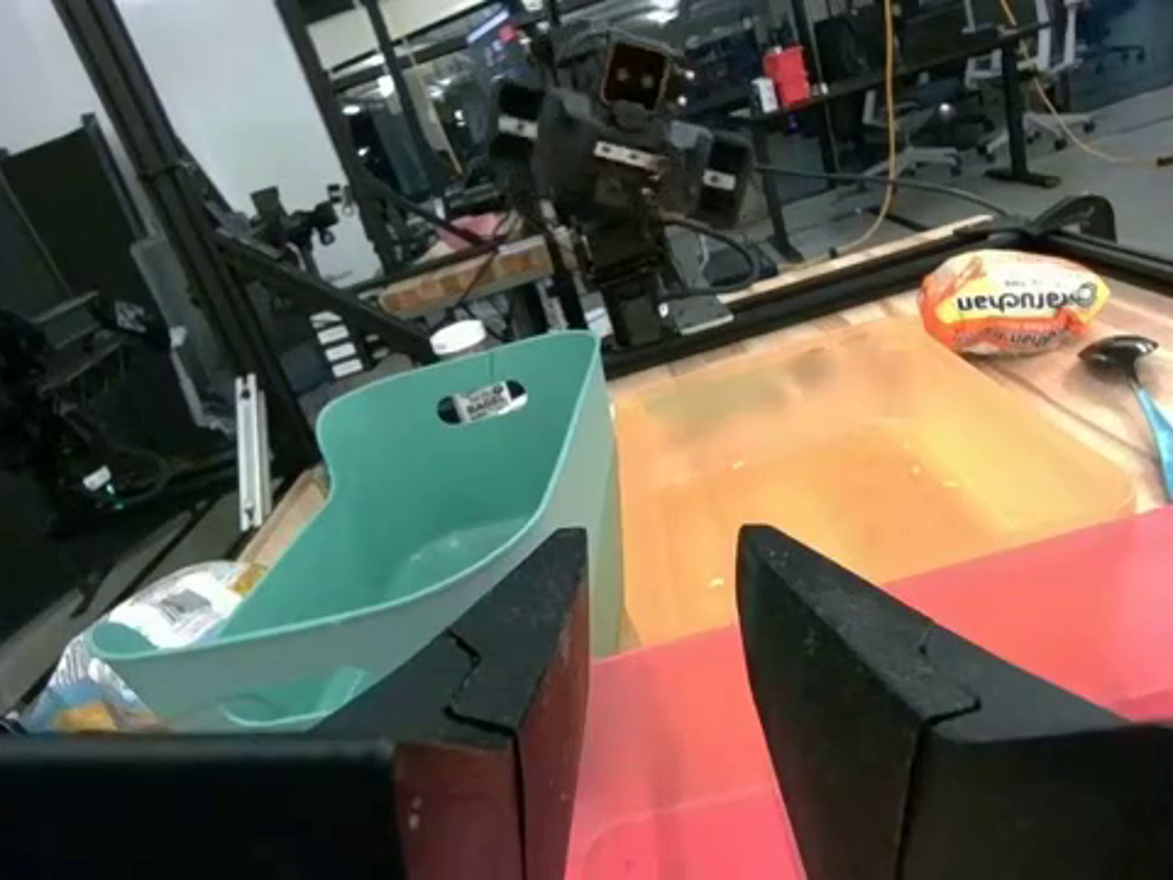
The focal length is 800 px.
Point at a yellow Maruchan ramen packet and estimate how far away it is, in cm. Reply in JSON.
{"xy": [1010, 301], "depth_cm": 52.7}
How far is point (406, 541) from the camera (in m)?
0.497
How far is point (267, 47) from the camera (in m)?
3.258
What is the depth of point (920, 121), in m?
3.947
